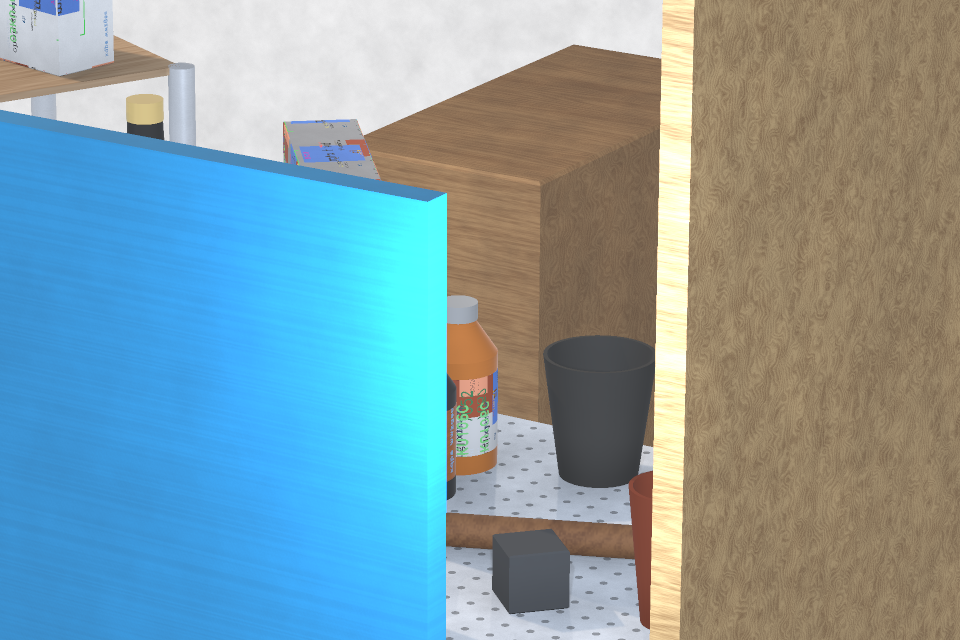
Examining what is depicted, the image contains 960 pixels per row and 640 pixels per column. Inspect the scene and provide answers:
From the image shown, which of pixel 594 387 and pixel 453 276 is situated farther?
pixel 453 276

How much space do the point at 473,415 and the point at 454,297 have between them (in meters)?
0.09

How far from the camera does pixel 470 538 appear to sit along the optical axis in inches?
113.62

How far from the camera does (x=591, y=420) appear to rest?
2991 millimetres

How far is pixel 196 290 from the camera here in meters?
2.30

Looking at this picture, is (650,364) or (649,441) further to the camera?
(649,441)

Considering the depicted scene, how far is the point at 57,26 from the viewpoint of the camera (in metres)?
2.98

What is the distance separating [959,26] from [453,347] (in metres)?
0.61

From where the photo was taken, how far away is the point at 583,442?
3001 mm

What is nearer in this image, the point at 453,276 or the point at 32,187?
the point at 32,187

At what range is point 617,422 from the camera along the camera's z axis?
9.821 feet

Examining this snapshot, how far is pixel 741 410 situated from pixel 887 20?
10.52 inches

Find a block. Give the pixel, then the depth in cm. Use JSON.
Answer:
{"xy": [530, 571], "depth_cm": 277.9}

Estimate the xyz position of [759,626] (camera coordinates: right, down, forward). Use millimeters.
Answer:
(171, 187, 2437)

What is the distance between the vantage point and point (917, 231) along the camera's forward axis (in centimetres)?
253.7

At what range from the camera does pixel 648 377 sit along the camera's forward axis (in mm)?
2997

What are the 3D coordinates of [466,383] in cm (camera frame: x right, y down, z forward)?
(-1.0, 4.8, 301.6)

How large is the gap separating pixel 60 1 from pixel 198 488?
2.405 feet
